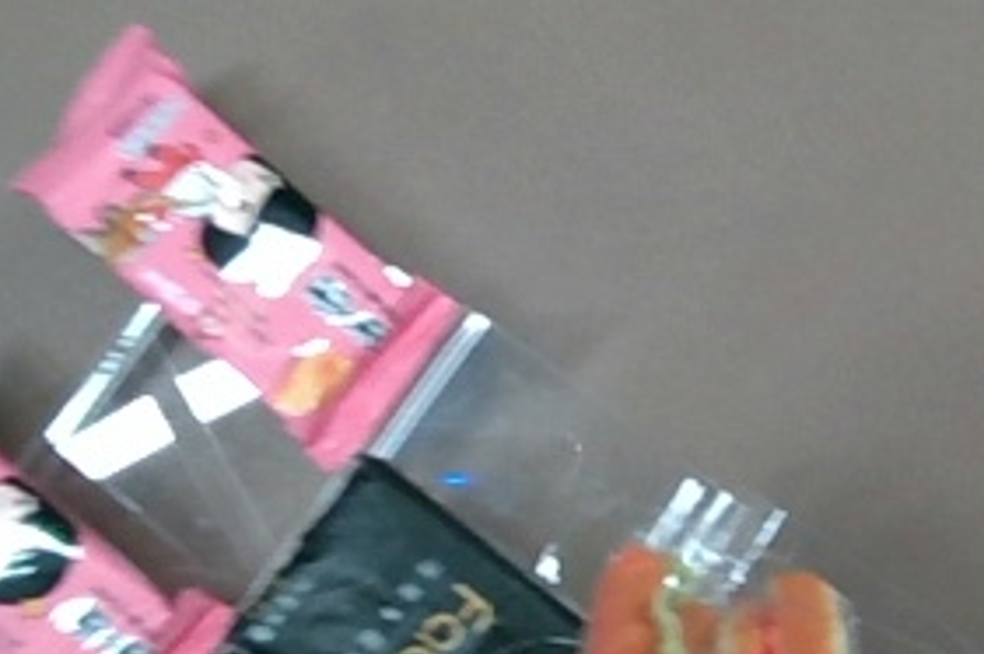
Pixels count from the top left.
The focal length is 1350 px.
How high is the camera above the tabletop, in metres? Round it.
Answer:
The camera is at 0.43 m.
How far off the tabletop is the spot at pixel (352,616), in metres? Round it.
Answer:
It's 0.12 m up.
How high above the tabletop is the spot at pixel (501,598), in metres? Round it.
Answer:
Its height is 0.12 m.
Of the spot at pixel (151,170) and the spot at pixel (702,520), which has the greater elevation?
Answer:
It's the spot at pixel (151,170).
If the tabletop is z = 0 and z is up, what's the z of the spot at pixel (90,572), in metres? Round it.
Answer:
It's 0.06 m up.
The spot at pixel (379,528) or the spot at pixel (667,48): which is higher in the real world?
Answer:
The spot at pixel (379,528) is higher.
